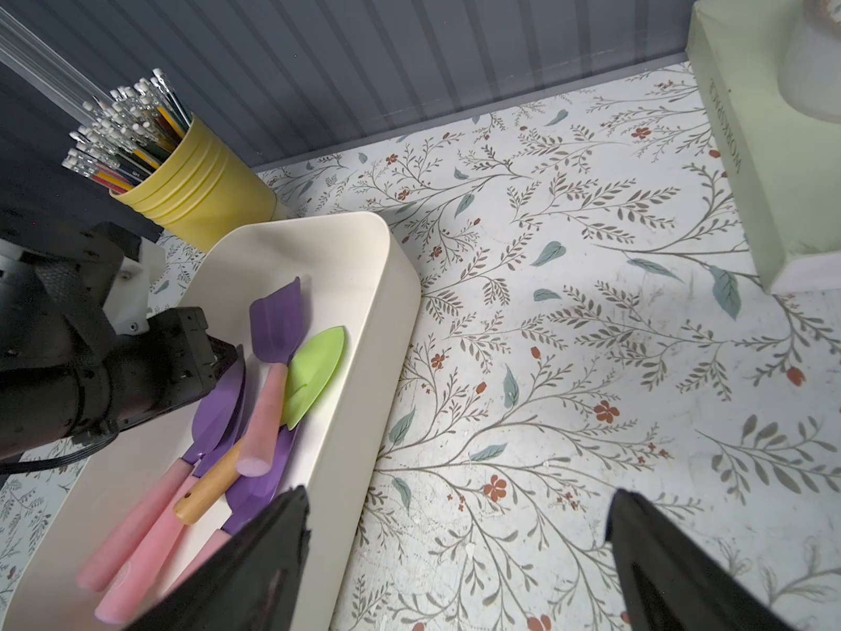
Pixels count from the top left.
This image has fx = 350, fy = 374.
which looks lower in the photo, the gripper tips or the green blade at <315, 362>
The gripper tips are lower in the photo.
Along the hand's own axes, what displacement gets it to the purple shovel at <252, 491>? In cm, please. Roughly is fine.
Move the gripper 18 cm left, 18 cm down and 14 cm forward.
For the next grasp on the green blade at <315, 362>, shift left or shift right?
For the green blade at <315, 362>, it's left.
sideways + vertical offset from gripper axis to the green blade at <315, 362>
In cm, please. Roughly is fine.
To center the green blade at <315, 362> on the tool axis, the gripper moves 15 cm left and 11 cm down.
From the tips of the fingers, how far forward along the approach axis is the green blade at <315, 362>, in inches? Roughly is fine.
Around 9 in to go.
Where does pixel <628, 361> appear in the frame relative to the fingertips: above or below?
Pixel <628, 361> appears above the fingertips in the frame.
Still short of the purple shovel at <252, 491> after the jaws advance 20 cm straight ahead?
nope
